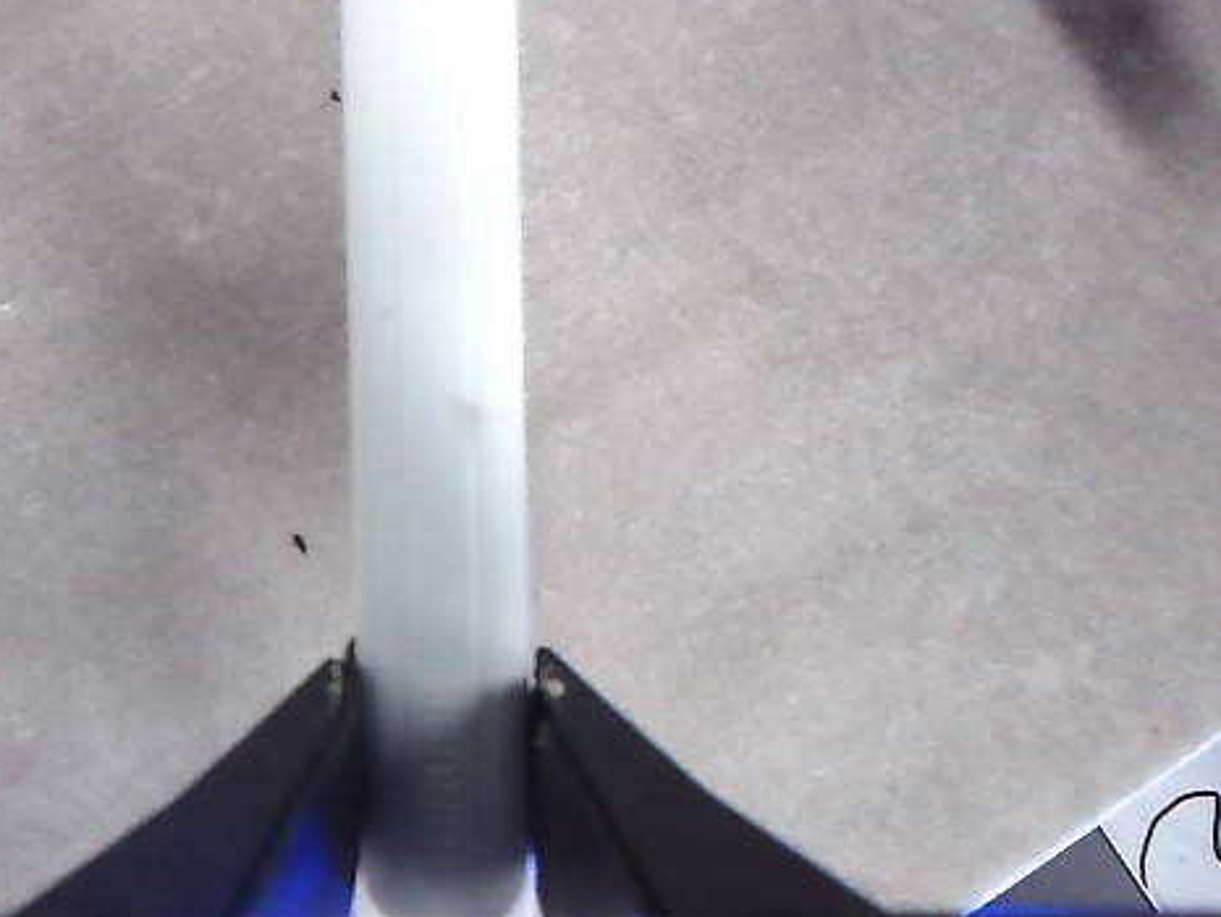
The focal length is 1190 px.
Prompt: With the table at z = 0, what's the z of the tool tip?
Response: The fingertips are 6.1 inches off the table.

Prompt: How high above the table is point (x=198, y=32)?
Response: Point (x=198, y=32) is 0.0 inches above the table.

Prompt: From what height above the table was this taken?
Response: The camera is 11.4 inches above the table.

